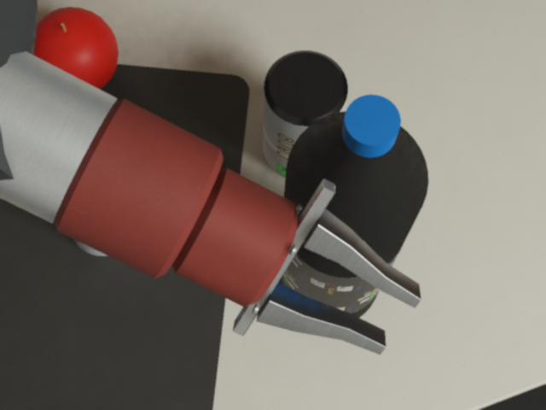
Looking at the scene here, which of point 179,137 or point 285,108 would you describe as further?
point 285,108

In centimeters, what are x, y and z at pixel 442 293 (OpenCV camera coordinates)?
(14.5, 7.6, 76.3)

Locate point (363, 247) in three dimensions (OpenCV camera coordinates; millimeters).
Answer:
(39, 19, 391)

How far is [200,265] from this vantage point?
37.2cm

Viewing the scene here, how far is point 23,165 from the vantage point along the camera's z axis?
1.151 feet

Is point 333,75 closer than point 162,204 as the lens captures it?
No

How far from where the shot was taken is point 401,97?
0.826m

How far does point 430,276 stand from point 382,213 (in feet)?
0.867

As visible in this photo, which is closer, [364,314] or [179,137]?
[179,137]

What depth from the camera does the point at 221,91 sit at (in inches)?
32.47

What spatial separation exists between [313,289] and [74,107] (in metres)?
0.333

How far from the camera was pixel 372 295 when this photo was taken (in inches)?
27.13

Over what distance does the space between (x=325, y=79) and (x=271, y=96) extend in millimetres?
44

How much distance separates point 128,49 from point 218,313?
26.8 centimetres

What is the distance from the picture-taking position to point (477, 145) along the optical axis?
2.660 feet

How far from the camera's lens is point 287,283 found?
702 millimetres

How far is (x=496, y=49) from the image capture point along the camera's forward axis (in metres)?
0.845
